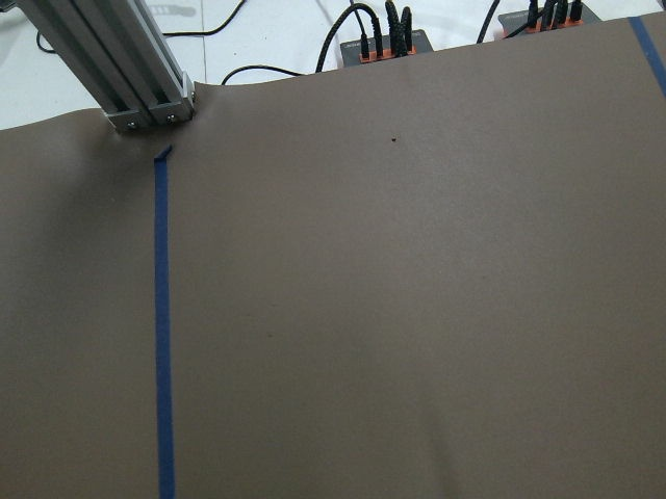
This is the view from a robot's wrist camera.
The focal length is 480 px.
| the spot at pixel (644, 86) z-depth | 14.7 inches |
| the spot at pixel (481, 253) depth (from camera) | 13.2 inches |
| the spot at pixel (556, 158) camera depth | 14.1 inches |
| range to the spot at pixel (549, 329) | 12.3 inches |
| range the spot at pixel (556, 158) to the spot at pixel (495, 383) | 6.8 inches |
| depth to the spot at pixel (184, 424) | 12.2 inches |
| the spot at pixel (146, 24) z distance from camera | 12.7 inches |
| viewer distance to the spot at pixel (495, 383) | 11.9 inches |
